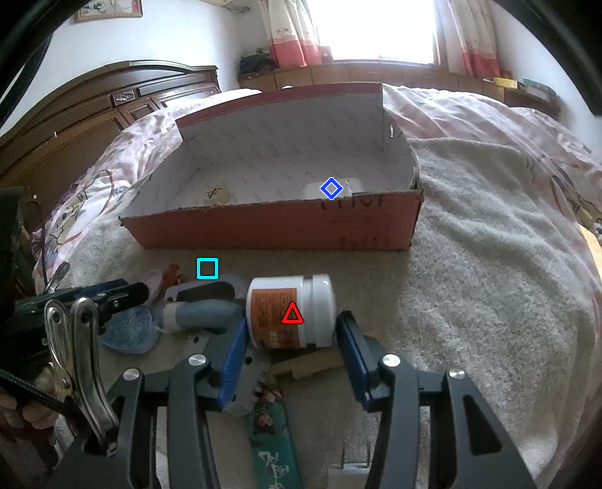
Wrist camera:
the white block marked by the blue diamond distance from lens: 18.1 cm
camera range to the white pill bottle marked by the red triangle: 10.7 cm
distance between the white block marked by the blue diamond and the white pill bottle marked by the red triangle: 11.6 cm
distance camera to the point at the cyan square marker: 18.7 cm
